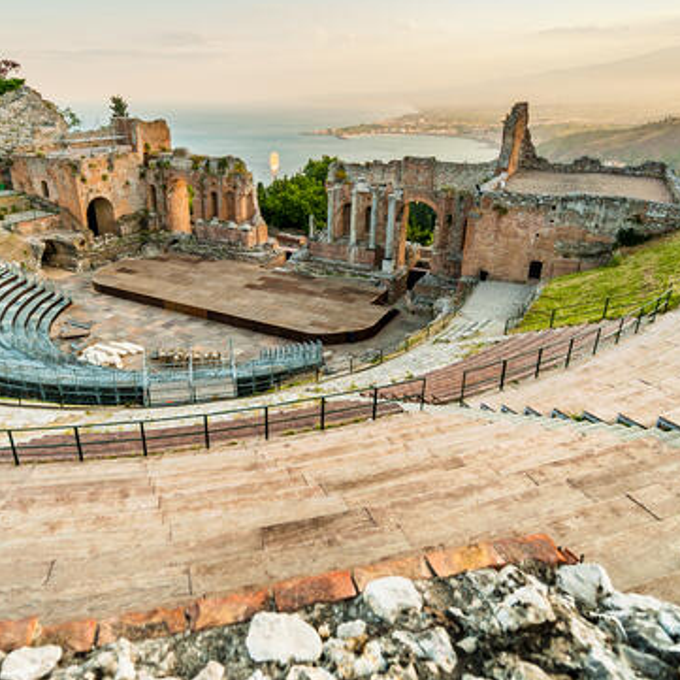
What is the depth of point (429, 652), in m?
2.71
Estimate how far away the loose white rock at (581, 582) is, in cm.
303.5
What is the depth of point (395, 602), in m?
3.00
